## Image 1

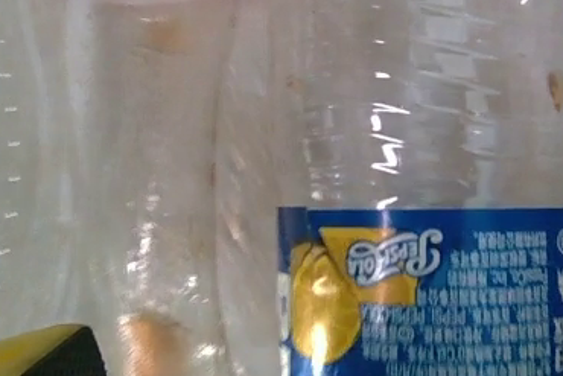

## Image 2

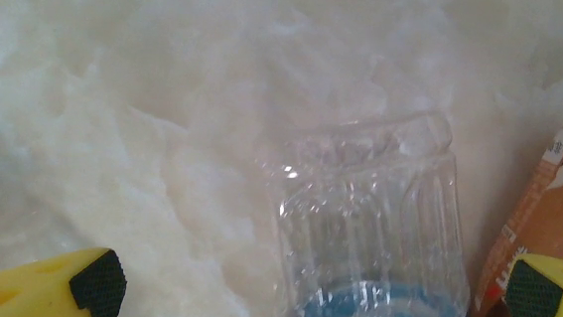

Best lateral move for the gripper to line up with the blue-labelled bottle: right.
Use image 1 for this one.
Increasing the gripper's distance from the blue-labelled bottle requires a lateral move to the left.
